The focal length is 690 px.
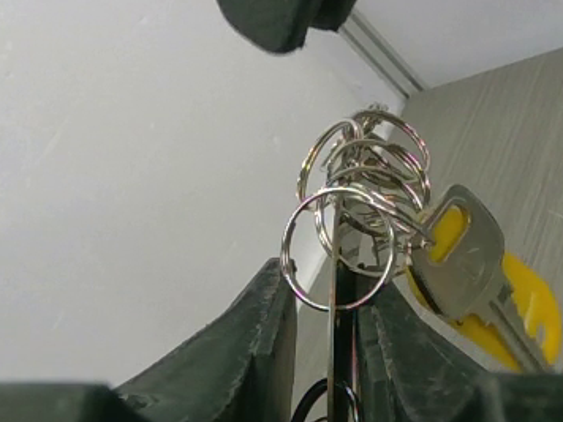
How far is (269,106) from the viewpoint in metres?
0.839

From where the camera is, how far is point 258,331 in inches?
3.98

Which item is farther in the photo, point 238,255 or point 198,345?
point 238,255

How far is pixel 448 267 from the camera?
130 millimetres

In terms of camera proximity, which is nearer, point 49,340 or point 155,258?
point 49,340

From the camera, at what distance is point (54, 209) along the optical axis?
696 millimetres

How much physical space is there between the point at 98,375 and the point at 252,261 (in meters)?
0.210

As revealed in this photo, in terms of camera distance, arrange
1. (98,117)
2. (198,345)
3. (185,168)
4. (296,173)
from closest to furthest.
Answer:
(198,345)
(98,117)
(185,168)
(296,173)

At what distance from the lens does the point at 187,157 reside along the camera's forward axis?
2.544ft

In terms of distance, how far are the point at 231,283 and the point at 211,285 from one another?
1.04 inches

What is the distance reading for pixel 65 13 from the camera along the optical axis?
71.5cm

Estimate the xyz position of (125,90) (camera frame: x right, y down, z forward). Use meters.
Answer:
(-0.166, -0.129, 0.744)

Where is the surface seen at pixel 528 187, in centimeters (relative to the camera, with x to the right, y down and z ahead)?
(23.2, -2.2, 62.5)

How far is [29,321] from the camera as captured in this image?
2.213 feet

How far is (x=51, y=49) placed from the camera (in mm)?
706

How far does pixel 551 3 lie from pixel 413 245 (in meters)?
0.690

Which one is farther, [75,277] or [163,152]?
[163,152]

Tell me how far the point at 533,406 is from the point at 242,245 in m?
0.772

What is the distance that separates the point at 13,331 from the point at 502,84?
22.76 inches

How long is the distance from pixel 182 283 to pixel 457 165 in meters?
0.327

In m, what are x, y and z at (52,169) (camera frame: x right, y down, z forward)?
(-0.226, -0.041, 0.698)

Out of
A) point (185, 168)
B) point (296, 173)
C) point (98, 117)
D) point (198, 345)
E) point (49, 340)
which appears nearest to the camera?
point (198, 345)

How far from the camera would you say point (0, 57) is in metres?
0.679
